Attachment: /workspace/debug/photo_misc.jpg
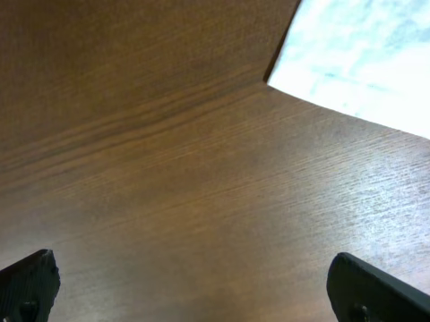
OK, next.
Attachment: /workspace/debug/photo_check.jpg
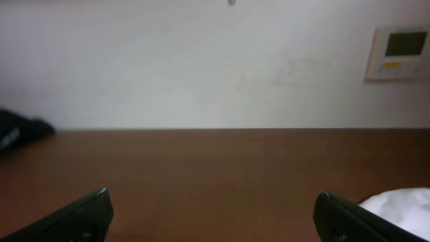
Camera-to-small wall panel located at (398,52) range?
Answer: approximately 53.0 centimeters
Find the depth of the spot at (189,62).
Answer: approximately 58.6 centimeters
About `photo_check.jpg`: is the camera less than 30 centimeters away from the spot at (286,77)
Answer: nope
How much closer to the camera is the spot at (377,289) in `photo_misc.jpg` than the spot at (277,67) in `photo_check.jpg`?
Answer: 49.6 centimeters
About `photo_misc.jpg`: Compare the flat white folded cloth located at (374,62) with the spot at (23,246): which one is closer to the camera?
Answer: the flat white folded cloth located at (374,62)
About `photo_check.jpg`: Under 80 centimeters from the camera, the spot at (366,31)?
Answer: yep
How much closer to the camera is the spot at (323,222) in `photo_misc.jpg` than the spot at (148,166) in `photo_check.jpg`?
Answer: 19.5 centimeters
